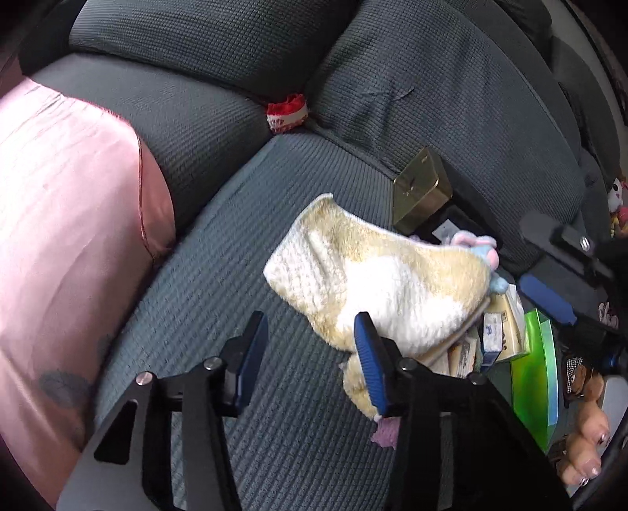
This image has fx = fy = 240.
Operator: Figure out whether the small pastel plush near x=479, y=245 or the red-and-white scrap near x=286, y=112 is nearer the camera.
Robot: The small pastel plush
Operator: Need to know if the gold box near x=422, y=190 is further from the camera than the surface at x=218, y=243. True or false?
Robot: True
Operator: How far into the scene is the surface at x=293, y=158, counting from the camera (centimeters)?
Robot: About 29.0cm
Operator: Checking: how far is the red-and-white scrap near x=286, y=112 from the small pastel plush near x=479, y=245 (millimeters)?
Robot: About 315mm
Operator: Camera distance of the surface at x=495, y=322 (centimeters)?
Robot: About 22.0cm
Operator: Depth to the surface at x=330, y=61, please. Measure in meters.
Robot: About 0.279m
